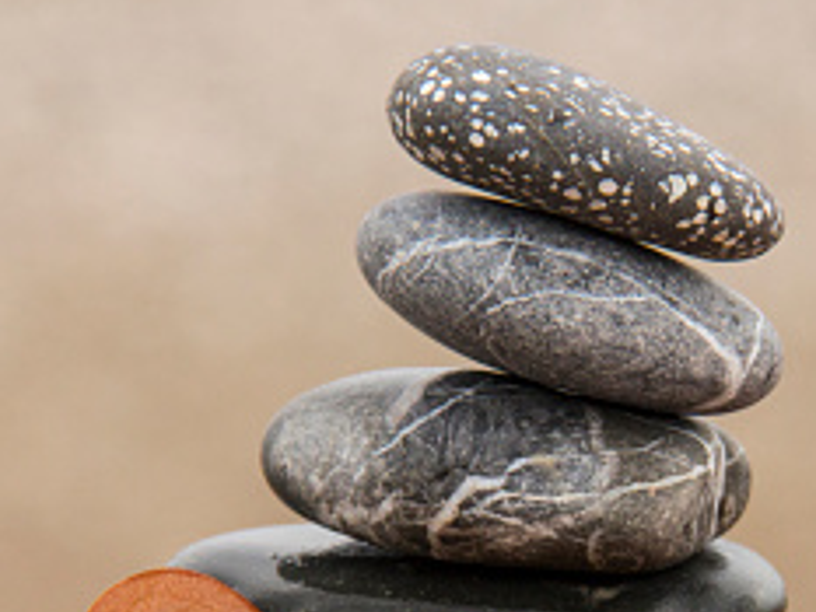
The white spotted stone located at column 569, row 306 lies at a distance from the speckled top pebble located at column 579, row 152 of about 1.9 centimeters.
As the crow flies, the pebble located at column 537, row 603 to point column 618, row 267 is 4.1 centimeters.
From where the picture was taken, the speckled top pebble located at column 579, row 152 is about 31.5 centimeters away.
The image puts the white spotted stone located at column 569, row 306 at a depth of 32.3 centimeters.
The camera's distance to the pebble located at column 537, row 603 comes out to 33.2 centimeters.
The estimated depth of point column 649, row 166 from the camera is 31.7 centimeters.
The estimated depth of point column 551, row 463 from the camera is 32.6 centimeters.
